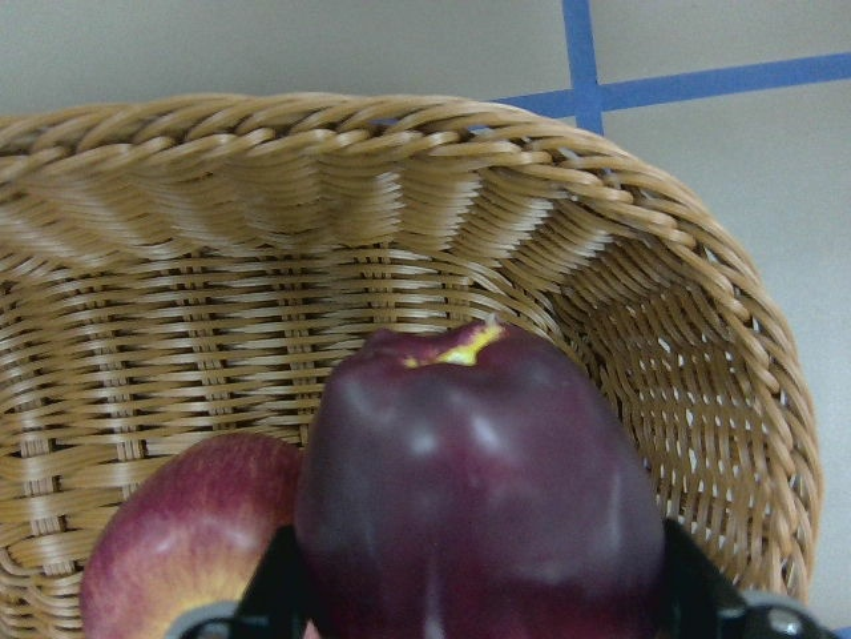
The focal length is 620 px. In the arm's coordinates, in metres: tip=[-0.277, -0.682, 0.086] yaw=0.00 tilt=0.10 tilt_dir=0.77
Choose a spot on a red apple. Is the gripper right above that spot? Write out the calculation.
Red apple: pixel (178, 551)
Where the gripper would land: (473, 542)
Error right in the image ≈ -0.076 m
Error up in the image ≈ -0.001 m
Image right, in the arm's axes = (cos(yaw), sin(yaw)) = (cos(0.00), sin(0.00)) = (1.000, 0.000)
Image up, in the arm's axes = (-sin(yaw), cos(yaw)) = (0.000, 1.000)
Move = error right * image right + error up * image up = -0.076 * (1.000, 0.000) + (-0.001) * (0.000, 1.000) = (-0.076, -0.001) m
New position = tip + move = (-0.277, -0.682) + (-0.076, -0.001) = (-0.353, -0.683) m
Length of the move = sqrt((-0.076)^2 + (-0.001)^2) = 0.076 m
Lined up (within 0.02 m)? 0.076 >= 0.02, so no
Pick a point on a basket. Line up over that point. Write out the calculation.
Basket: pixel (205, 246)
Where the gripper would land: (473, 542)
Error right in the image ≈ -0.082 m
Error up in the image ≈ 0.082 m
Image right, in the arm's axes = (cos(yaw), sin(yaw)) = (cos(0.00), sin(0.00)) = (1.000, 0.000)
Image up, in the arm's axes = (-sin(yaw), cos(yaw)) = (0.000, 1.000)
Move = error right * image right + error up * image up = -0.082 * (1.000, 0.000) + 0.082 * (0.000, 1.000) = (-0.082, 0.082) m
New position = tip + move = (-0.277, -0.682) + (-0.082, 0.082) = (-0.359, -0.600) m
Length of the move = sqrt((-0.082)^2 + 0.082^2) = 0.116 m
Lined up already (within 0.02 m)? 0.116 >= 0.02, so no
